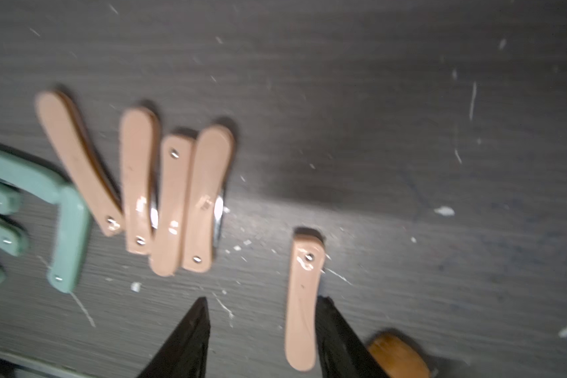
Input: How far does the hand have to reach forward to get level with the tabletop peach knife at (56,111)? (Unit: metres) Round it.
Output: 0.09 metres.
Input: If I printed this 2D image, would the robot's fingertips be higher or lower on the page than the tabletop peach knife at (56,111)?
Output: Lower.
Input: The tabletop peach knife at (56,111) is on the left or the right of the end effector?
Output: Left.
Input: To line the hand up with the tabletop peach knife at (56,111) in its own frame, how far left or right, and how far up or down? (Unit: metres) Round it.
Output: Left by 0.15 metres, up by 0.06 metres.
